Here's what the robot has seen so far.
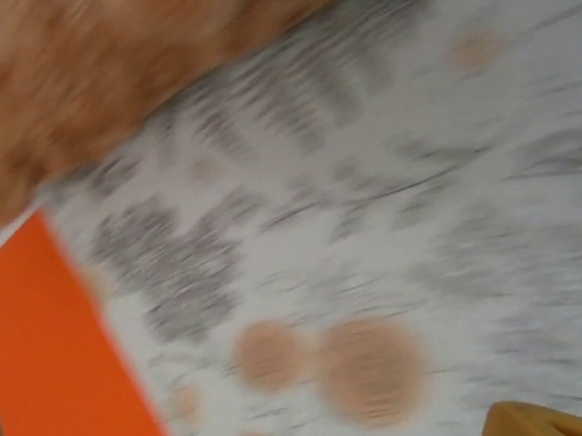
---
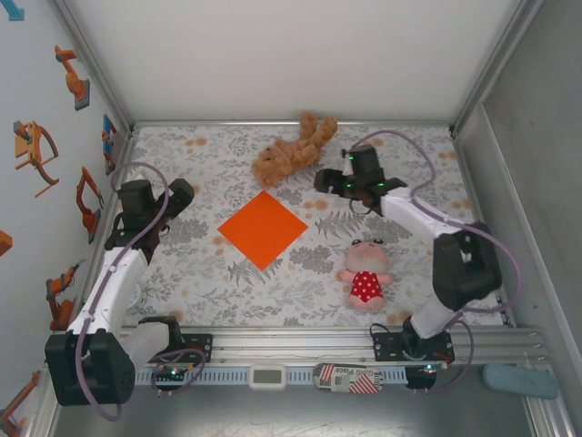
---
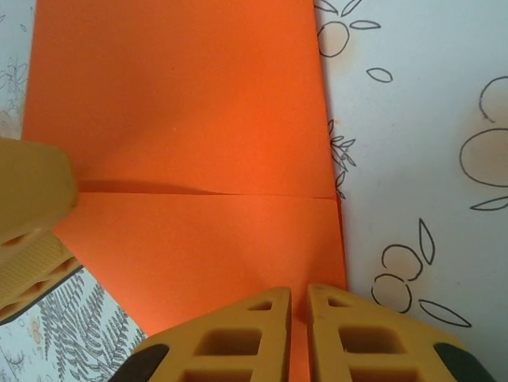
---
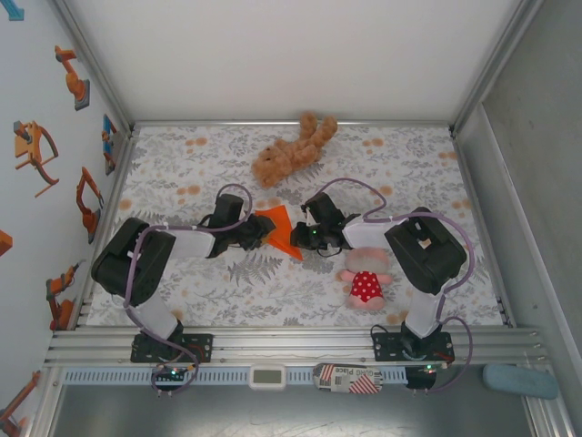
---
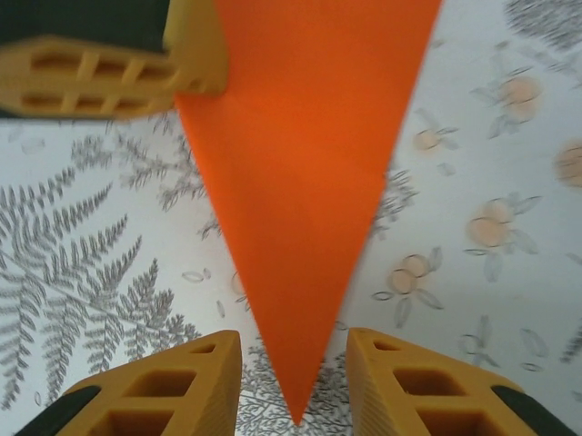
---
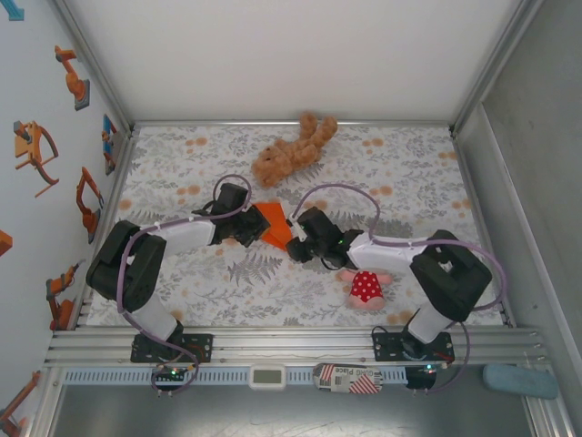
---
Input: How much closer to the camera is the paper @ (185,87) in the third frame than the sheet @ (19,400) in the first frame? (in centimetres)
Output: 17.7 cm
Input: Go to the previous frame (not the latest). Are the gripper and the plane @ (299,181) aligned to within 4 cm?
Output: Yep
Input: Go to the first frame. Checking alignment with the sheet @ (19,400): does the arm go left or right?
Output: Left
